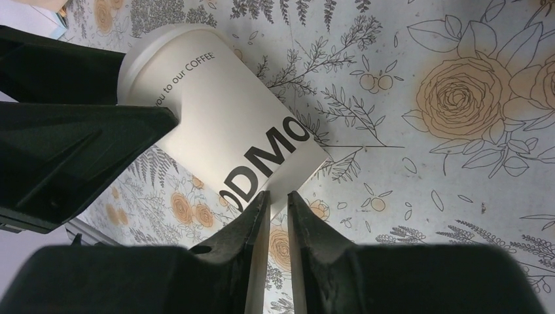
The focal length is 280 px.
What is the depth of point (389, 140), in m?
0.17
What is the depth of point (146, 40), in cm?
15.7
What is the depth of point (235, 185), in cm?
15.5
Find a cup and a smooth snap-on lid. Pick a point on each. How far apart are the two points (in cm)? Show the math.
Cup: at (239, 142), depth: about 15.1 cm
Smooth snap-on lid: at (160, 36), depth: about 15.5 cm
Gap across the image: about 7.4 cm
Depth gap = 15.5 - 15.1 = 0.4 cm
Distance = sqrt(gap across the image^2 + depth gap^2) = sqrt(7.4^2 + 0.4^2) = 7.4 cm
